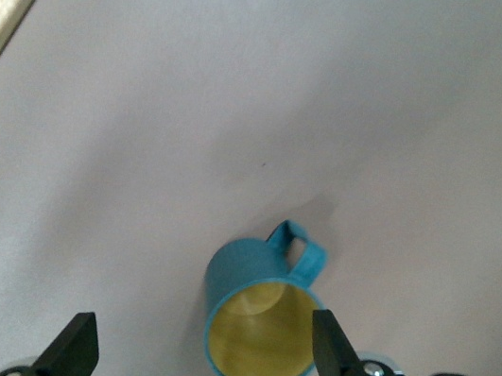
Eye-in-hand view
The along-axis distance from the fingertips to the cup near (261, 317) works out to 5 inches.
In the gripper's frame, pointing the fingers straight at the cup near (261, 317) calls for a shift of 1 inch right and 3 inches down.
